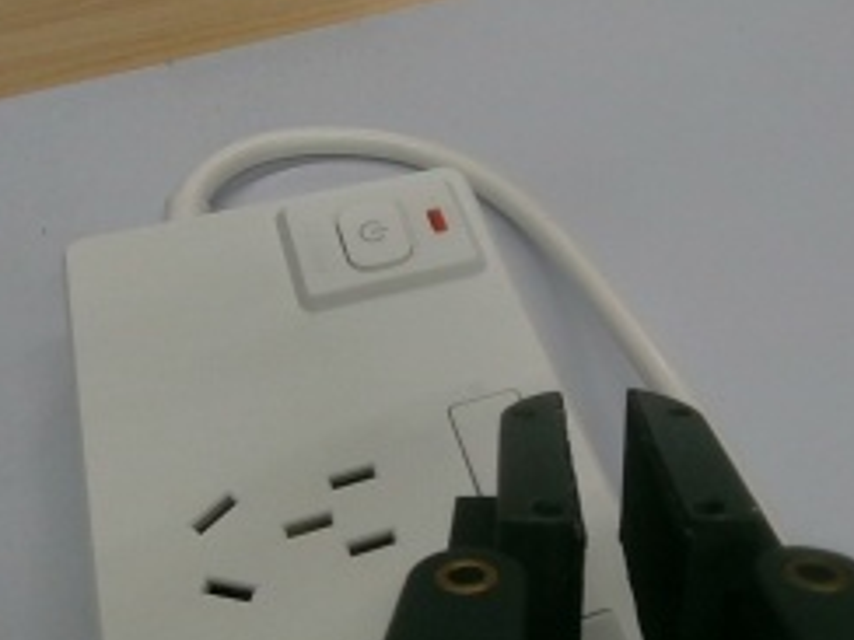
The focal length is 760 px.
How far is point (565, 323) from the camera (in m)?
0.18
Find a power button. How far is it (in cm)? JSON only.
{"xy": [372, 225], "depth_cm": 15.9}
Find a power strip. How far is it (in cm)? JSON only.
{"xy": [309, 351], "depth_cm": 14.5}
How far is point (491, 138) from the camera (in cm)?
21.7
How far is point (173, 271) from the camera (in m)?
0.15
